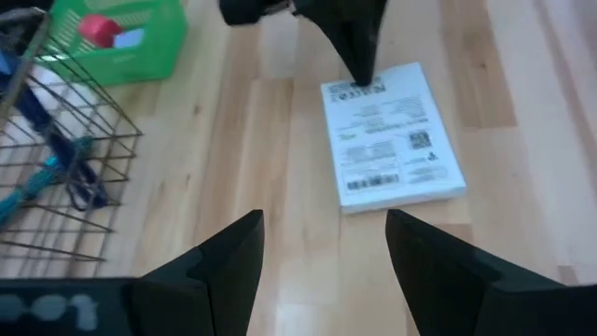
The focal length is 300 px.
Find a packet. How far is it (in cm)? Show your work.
Position in the image: (391, 135)
Edges: (331, 149), (444, 127)
Span in pixels = √((444 - 331)² + (149 - 127)²) = 115 px
Real span ≈ 9.0 cm
Depth = focal length × real span / span in pixels = 300 × 9.0 / 115 = 23.5 cm
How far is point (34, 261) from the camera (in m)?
0.285
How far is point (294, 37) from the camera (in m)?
0.327
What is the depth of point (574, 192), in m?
0.203
